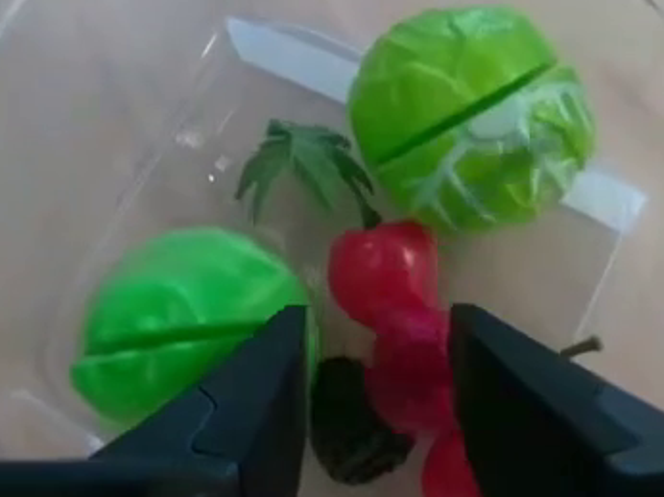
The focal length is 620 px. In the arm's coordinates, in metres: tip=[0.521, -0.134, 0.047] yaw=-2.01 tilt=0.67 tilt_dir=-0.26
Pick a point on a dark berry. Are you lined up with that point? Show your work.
Dark berry: pixel (354, 426)
Spot straight below the gripper: (389, 341)
Error right in the image ≈ -0.008 m
Error up in the image ≈ -0.016 m
Image right, in the arm's axes = (cos(yaw), sin(yaw)) = (cos(-2.01), sin(-2.01)) = (-0.425, -0.905)
Image up, in the arm's axes = (-sin(yaw), cos(yaw)) = (0.905, -0.425)
Move = error right × image right + error up × image up = -0.008 × (-0.425, -0.905) + (-0.016) × (0.905, -0.425) = (-0.011, 0.014) m
Goal = tip + move = (0.521, -0.134) + (-0.011, 0.014) = (0.510, -0.120) m
Length of the move = √((-0.011)² + 0.014²) = 0.018 m
Lined up (within 0.02 m)? 0.018 < 0.02, so yes
